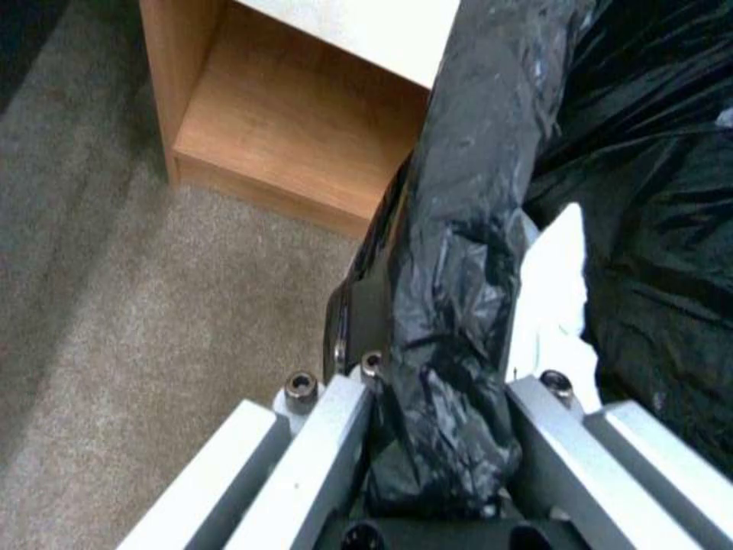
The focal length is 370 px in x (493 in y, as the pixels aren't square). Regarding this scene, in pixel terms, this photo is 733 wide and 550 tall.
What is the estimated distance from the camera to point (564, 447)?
72 mm

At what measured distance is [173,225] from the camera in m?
0.550

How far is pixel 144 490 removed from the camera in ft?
1.436

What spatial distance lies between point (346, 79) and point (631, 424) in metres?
0.652

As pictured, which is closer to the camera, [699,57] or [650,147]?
[699,57]

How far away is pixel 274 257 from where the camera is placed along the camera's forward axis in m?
0.585

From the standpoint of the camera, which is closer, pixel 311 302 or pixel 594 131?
pixel 594 131

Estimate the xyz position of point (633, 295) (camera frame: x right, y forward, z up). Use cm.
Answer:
(14.6, 20.1, -0.9)

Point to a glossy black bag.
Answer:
(458, 267)

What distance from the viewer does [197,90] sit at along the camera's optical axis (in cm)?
55.5

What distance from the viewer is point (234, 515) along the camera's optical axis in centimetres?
6.9

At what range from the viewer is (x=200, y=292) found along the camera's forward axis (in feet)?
1.744

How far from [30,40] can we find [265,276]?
0.446 metres

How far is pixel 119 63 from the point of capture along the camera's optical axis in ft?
1.982

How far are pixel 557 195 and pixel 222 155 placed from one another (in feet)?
1.518

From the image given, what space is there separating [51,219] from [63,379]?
0.557ft

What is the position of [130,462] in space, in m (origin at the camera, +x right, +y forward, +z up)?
(-0.281, 0.442, -0.169)

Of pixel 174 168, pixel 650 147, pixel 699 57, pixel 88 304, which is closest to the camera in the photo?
pixel 699 57
